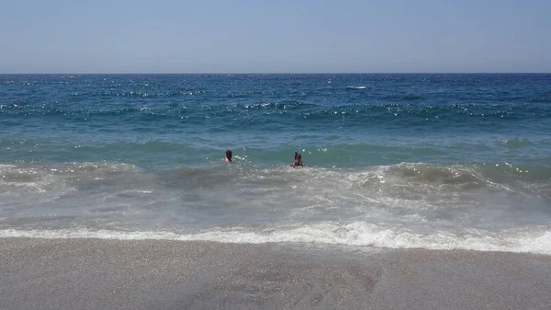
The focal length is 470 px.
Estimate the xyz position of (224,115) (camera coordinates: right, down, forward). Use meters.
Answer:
(-2.79, -2.16, 25.92)

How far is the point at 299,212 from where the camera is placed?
9039 mm

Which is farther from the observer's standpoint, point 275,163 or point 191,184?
point 275,163

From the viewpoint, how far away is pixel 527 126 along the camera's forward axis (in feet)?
69.8

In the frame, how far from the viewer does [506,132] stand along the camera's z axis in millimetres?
19594

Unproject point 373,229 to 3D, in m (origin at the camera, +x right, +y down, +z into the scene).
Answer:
(1.60, 1.22, 7.77)

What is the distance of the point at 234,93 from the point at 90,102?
50.9ft

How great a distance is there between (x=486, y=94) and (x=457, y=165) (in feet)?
103

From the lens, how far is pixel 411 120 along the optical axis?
23.2m

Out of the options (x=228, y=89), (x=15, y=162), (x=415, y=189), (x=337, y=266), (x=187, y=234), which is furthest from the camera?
(x=228, y=89)

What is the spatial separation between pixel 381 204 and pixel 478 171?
415 cm

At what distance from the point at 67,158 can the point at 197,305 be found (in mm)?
11116

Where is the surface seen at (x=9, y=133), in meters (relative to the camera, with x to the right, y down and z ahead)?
(-10.99, -0.87, 19.59)

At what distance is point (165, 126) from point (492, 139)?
1409cm

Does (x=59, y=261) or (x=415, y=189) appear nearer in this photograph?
(x=59, y=261)

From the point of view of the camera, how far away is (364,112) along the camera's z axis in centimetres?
2597

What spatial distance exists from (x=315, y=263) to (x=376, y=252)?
1.03 meters

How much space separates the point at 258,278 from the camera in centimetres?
597

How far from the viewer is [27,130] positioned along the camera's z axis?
2081 centimetres

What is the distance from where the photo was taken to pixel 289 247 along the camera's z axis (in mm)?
7004

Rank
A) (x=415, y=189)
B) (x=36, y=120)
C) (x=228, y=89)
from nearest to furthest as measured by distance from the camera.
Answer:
(x=415, y=189), (x=36, y=120), (x=228, y=89)

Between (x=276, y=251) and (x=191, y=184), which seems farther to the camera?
(x=191, y=184)

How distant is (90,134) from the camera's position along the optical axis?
19797 millimetres
